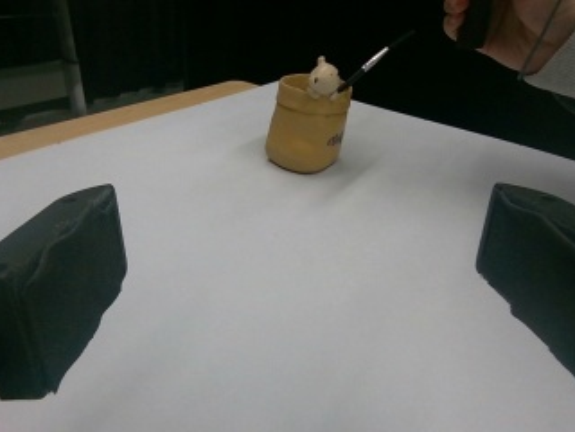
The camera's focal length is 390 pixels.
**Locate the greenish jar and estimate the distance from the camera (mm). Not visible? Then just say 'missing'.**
missing

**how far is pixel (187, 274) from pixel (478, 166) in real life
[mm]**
365 millimetres

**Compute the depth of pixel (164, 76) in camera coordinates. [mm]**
2429 millimetres

